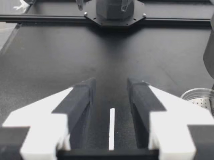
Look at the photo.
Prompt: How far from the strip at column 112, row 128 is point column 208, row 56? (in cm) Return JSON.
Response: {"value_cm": 23.5}

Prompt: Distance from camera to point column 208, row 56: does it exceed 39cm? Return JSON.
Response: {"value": false}

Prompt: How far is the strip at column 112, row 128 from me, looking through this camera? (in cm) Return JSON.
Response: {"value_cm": 42.9}

